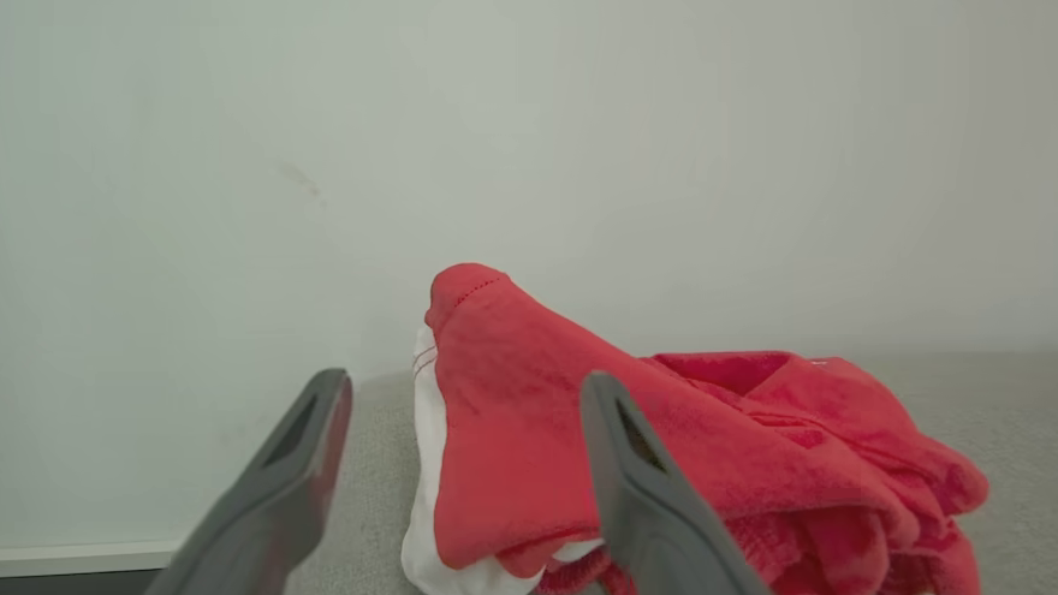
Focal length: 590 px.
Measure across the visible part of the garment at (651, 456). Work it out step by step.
True size ~ 19.7 cm
Opposite edges: (417, 435), (987, 486)
Size in pixels = sqrt((987 - 417)**2 + (486 - 435)**2) = 572 px
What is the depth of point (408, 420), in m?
0.328
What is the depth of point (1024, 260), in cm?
61.7
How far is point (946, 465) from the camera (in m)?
0.189
